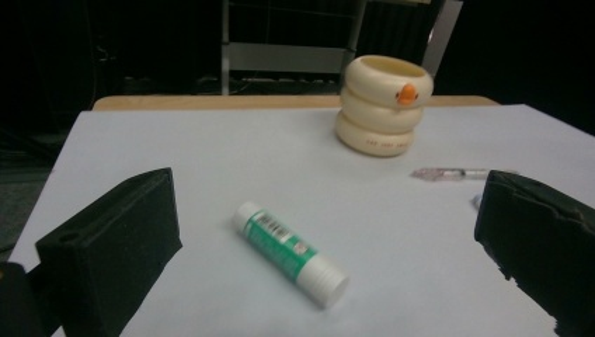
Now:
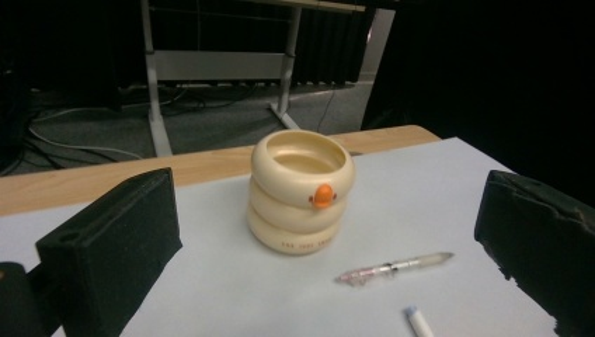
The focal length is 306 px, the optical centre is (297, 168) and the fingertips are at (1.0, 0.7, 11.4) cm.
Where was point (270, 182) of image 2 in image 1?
[362, 85]
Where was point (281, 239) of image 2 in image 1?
[366, 137]
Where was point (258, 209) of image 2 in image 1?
[348, 113]
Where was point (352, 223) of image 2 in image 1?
[422, 145]
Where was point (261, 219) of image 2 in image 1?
[349, 123]
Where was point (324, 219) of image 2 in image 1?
[405, 121]
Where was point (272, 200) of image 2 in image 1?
[363, 101]
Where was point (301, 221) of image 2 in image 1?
[386, 118]
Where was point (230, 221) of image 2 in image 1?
[319, 133]
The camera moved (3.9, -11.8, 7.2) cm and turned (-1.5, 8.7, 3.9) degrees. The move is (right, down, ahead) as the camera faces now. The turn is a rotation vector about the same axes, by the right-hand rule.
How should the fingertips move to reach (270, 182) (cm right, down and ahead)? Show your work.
In image 1: (362, 85)
Lens distortion: small
Corrected for the turn = (362, 85) rotated by (1.5, -8.7, -3.9) degrees = (309, 75)
Disparity in y = 75 - 182 = -107 px
Pixels from centre = 75 - 168 = -93 px
Depth = (focal length * move down - pixels from centre * move ahead) / disparity = (306 * (-11.8) - (-93) * 7.2) / (-107) = (-3610.8 - (-669.6)) / (-107) = -2941.2 / (-107) = 27.5 cm
Right of the camera = (x - centre x) * depth / focal length = (270 - 297) * 27.5 / 306 = -2.4 cm
Down from the camera = (y - centre y) * depth / focal length = (182 - 168) * 27.5 / 306 = 1.3 cm
From the fingertips = (right, down, depth) - fingertips = (-2.4, 1.3, 27.5) - (1.0, 0.7, 11.4) = (-3.4, 0.6, 16.1) cm
Would closing now pinch that exact spot? no
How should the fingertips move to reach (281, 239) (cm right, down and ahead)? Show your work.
In image 1: (366, 137)
Lens distortion: small
Corrected for the turn = (366, 137) rotated by (1.5, -8.7, -3.9) degrees = (316, 127)
Disparity in y = 127 - 239 = -112 px
Pixels from centre = 127 - 168 = -41 px
Depth = (focal length * move down - pixels from centre * move ahead) / disparity = (306 * (-11.8) - (-41) * 7.2) / (-112) = (-3610.8 - (-295.2)) / (-112) = -3315.6 / (-112) = 29.6 cm
Right of the camera = (x - centre x) * depth / focal length = (281 - 297) * 29.6 / 306 = -1.5 cm
Down from the camera = (y - centre y) * depth / focal length = (239 - 168) * 29.6 / 306 = 6.9 cm
From the fingertips = (right, down, depth) - fingertips = (-1.5, 6.9, 29.6) - (1.0, 0.7, 11.4) = (-2.5, 6.2, 18.2) cm
Would closing now pinch that exact spot? no
